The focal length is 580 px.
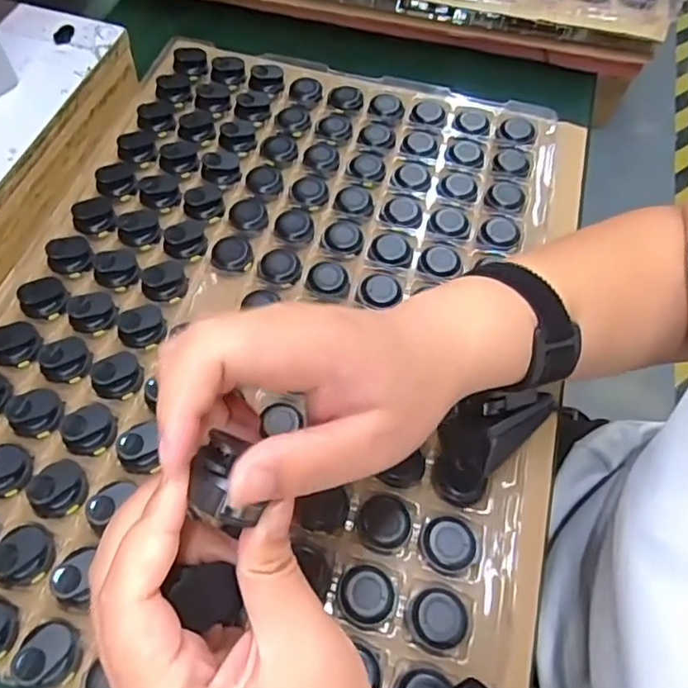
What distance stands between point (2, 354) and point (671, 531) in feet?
1.22

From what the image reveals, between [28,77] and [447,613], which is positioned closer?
[447,613]

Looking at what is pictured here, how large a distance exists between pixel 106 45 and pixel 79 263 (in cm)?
18.3

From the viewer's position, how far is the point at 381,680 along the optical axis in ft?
1.00

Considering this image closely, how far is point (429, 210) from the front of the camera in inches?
17.44

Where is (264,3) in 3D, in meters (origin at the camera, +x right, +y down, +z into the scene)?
(-0.080, -0.334, 0.547)

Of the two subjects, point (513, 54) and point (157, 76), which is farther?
point (513, 54)

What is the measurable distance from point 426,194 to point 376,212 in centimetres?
4.4

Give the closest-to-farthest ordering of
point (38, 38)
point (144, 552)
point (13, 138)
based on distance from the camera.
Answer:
point (144, 552), point (13, 138), point (38, 38)

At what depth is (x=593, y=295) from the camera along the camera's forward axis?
32.7cm

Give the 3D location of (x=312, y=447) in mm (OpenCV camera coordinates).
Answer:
(-11, 32, 190)

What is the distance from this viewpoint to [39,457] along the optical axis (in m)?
0.33

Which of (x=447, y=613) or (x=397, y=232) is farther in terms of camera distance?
(x=397, y=232)

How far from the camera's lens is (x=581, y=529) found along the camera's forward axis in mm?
394

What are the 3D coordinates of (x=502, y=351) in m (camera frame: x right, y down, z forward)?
(0.069, 0.002, 0.270)

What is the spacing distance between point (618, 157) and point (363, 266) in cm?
137.7

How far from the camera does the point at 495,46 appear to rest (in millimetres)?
542

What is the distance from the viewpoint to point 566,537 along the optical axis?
0.41 metres

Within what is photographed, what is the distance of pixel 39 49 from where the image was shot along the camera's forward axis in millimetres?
424

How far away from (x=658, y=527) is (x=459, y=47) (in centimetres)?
45.7

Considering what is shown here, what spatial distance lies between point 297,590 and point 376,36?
0.53 meters

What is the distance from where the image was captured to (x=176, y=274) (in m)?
0.39

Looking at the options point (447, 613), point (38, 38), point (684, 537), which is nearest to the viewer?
point (684, 537)
